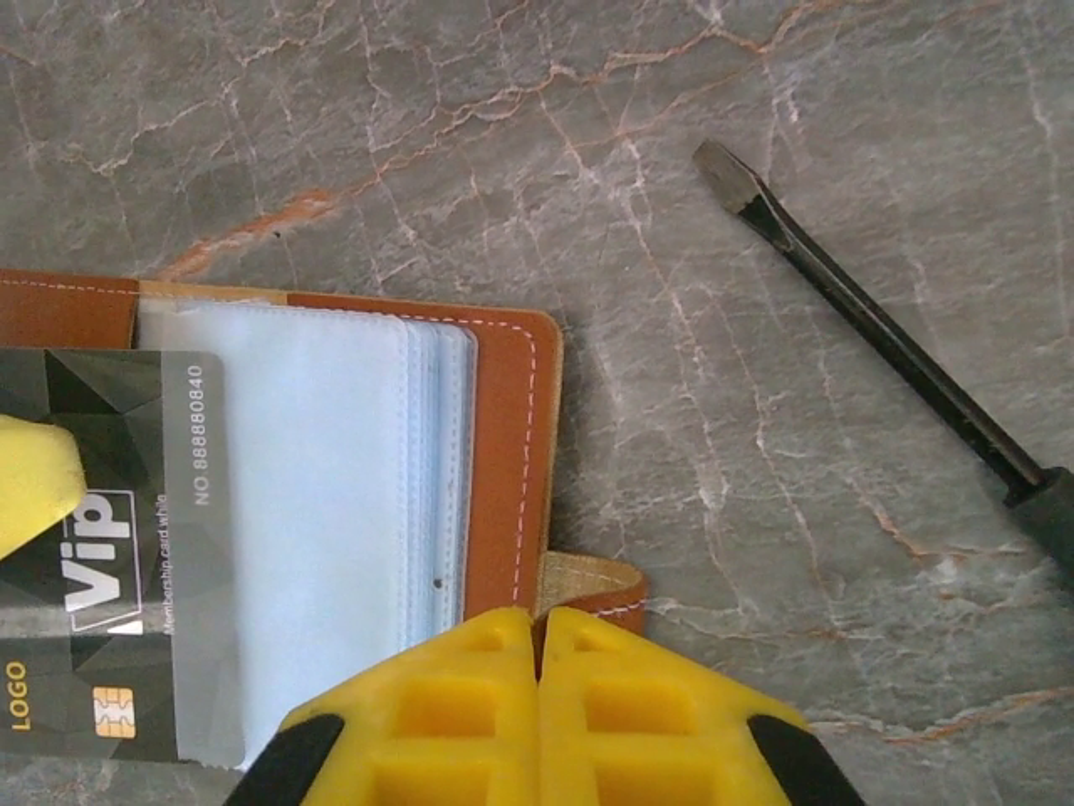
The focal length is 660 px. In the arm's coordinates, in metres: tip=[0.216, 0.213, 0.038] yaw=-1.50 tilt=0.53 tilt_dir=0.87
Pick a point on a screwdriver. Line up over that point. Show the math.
Screwdriver: pixel (1037, 499)
Spot straight below the gripper: (594, 590)
Gap right in the picture ≈ 0.061 m
Gap up in the picture ≈ 0.023 m
Picture right, in the arm's axes = (cos(yaw), sin(yaw)) = (cos(-1.50), sin(-1.50)) = (0.071, -0.997)
Picture up, in the arm's axes = (-sin(yaw), cos(yaw)) = (0.997, 0.071)
Move = gap right × picture right + gap up × picture up = 0.061 × (0.071, -0.997) + 0.023 × (0.997, 0.071) = (0.027, -0.059) m
Target = tip + move = (0.216, 0.213) + (0.027, -0.059) = (0.243, 0.154) m
Length of the move = √(0.027² + (-0.059)²) = 0.065 m
Already lined up (within 0.02 m)? 0.065 ≥ 0.02, so no
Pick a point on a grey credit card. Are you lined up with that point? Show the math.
Grey credit card: pixel (118, 600)
Spot straight below the gripper: (594, 590)
Gap right in the picture ≈ -0.092 m
Gap up in the picture ≈ -0.009 m
Picture right, in the arm's axes = (cos(yaw), sin(yaw)) = (cos(-1.50), sin(-1.50)) = (0.071, -0.997)
Picture up, in the arm's axes = (-sin(yaw), cos(yaw)) = (0.997, 0.071)
Move = gap right × picture right + gap up × picture up = -0.092 × (0.071, -0.997) + (-0.009) × (0.997, 0.071) = (-0.016, 0.091) m
Target = tip + move = (0.216, 0.213) + (-0.016, 0.091) = (0.200, 0.304) m
Length of the move = √((-0.016)² + 0.091²) = 0.092 m
Lined up (within 0.02 m)? 0.092 ≥ 0.02, so no
